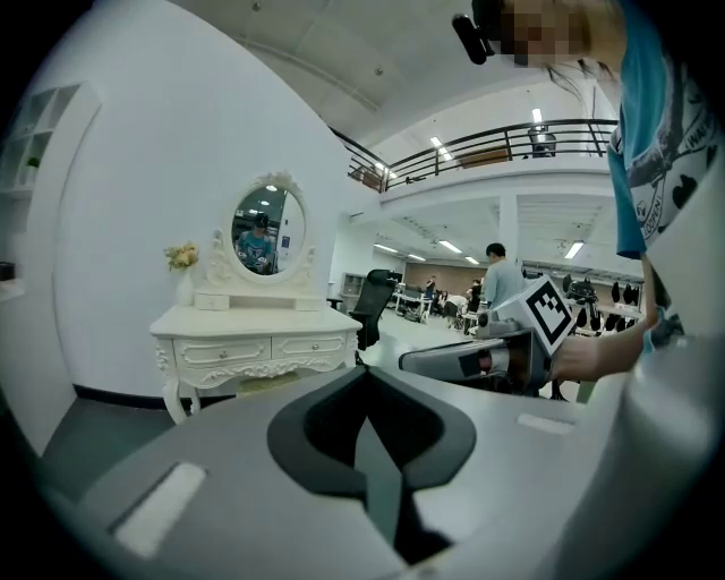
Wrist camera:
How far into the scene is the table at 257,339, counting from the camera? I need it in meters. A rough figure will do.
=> 0.6 m
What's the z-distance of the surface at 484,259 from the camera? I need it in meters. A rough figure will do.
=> 4.9 m
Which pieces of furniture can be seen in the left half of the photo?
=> Wall shelves and a dressing table with a mirror
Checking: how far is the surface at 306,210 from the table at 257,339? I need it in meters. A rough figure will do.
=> 0.8 m
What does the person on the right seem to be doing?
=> They seem to be operating a hand-held gripper device with a black-and-white marker on it.
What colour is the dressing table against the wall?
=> The dressing table is white.
